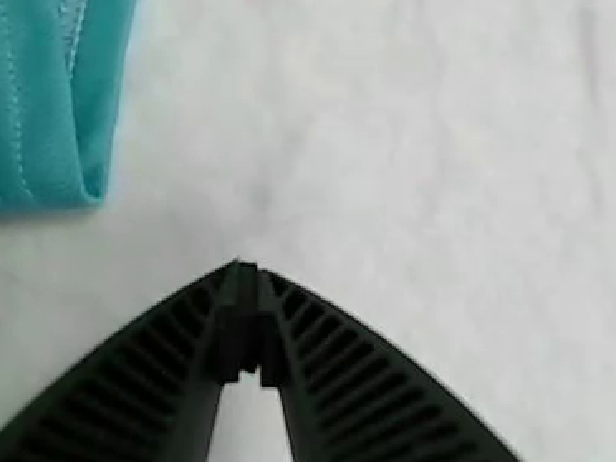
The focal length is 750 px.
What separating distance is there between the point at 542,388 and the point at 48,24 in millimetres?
115

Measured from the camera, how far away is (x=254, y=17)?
0.483 feet

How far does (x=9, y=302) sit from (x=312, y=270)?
60 millimetres

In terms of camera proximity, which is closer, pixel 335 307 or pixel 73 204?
pixel 335 307

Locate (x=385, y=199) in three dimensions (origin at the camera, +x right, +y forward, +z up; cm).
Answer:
(1.5, 14.4, 0.6)

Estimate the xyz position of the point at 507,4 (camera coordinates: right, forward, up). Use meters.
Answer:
(0.039, 0.145, 0.044)

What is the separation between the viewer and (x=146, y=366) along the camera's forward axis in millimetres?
105

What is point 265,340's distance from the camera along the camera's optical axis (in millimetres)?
115

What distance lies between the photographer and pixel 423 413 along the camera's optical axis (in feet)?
0.314

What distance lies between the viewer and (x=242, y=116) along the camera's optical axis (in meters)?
0.146

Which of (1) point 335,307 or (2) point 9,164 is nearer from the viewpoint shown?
(1) point 335,307

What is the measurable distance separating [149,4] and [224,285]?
6.3 cm

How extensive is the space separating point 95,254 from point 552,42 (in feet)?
0.322

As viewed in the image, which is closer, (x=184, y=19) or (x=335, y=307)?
(x=335, y=307)

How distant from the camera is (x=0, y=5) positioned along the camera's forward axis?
0.138 meters

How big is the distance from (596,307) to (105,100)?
0.333 feet

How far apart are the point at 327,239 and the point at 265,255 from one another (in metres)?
0.012

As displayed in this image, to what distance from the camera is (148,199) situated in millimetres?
147

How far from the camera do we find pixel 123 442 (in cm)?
9.2

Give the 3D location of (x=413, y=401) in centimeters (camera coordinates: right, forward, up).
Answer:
(1.3, 9.7, -2.2)

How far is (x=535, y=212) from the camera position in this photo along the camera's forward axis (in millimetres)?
143
